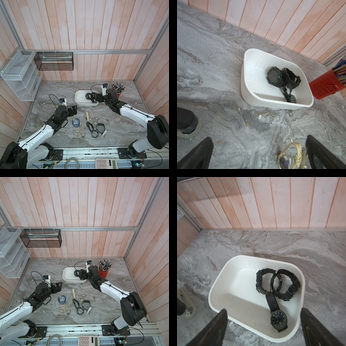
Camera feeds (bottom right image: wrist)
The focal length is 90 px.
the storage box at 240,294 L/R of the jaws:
Left.
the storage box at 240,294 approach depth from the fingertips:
17.1cm.
